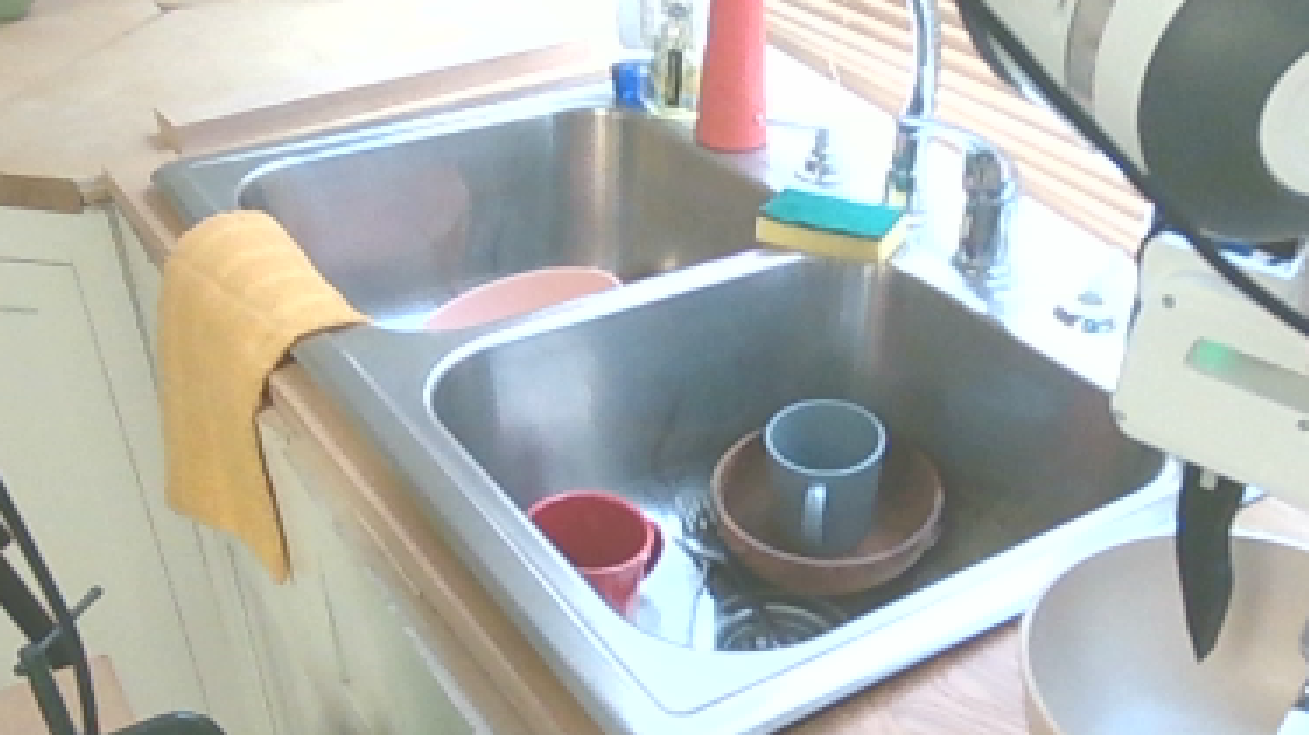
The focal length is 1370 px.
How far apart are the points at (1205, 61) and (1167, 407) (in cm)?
20.6
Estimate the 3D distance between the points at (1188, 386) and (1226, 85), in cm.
19.1
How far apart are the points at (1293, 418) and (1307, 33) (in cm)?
19.1
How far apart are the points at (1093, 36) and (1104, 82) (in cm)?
1.4
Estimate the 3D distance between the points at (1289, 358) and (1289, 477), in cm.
4.7
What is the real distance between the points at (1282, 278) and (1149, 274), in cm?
5.3
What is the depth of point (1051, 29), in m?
0.414
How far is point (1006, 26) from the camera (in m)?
0.446
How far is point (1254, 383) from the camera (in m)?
0.505
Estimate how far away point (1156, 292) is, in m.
0.518
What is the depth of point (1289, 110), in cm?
35.3
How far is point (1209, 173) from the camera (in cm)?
36.8
